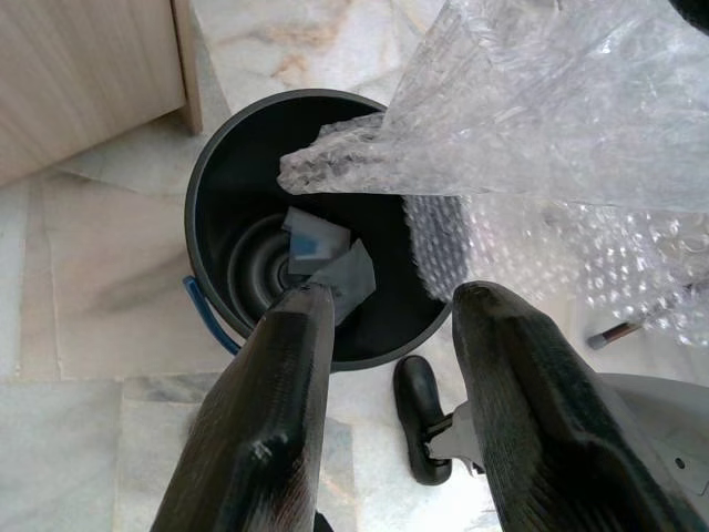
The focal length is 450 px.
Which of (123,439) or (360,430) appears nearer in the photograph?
(123,439)

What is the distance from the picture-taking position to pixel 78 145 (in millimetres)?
564

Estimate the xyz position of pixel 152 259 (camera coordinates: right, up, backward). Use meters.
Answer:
(-0.303, 0.017, -0.656)

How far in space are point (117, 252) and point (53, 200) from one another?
11.5 centimetres

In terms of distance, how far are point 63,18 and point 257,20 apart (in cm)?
45.2

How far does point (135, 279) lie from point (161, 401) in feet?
0.58

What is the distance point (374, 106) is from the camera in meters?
0.47

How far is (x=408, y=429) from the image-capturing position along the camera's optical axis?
26.92 inches

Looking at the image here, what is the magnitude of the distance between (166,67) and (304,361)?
569mm

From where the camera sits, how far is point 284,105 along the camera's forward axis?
0.45 meters

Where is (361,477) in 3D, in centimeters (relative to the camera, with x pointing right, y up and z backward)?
(0.2, -30.1, -66.3)

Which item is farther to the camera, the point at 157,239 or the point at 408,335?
the point at 157,239

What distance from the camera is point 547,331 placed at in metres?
0.07

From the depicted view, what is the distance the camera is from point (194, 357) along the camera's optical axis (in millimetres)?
644

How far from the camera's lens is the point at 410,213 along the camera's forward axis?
529 mm

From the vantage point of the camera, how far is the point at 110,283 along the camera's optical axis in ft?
2.08
